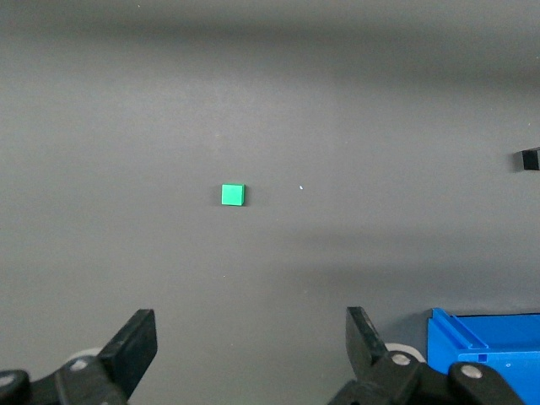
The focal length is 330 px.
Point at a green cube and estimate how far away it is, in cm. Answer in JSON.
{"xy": [231, 191], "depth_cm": 57.6}
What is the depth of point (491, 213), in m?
0.598
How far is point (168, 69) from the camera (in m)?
0.579
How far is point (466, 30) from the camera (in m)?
0.553
